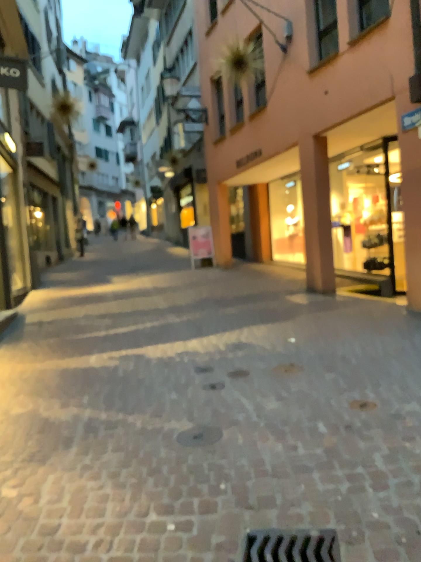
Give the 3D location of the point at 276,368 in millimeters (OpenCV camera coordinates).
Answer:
(573, 805, 4066)

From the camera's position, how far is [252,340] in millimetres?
4926

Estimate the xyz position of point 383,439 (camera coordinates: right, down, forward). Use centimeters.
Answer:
(99, 93, 268)

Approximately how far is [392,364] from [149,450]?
2.21 m

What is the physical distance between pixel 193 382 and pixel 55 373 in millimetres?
1329

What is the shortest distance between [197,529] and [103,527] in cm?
41

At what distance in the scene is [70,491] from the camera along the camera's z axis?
7.68ft

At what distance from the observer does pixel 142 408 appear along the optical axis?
3357 mm

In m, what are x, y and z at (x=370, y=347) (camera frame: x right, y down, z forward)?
(1.49, 0.67, 4.39)

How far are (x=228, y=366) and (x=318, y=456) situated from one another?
1701 millimetres

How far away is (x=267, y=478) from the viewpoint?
2377 mm

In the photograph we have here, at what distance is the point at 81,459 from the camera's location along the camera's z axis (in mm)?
2664

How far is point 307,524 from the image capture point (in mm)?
2012

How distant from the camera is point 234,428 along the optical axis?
9.75 feet

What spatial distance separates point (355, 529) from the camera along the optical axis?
1.95m

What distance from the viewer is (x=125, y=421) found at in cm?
314
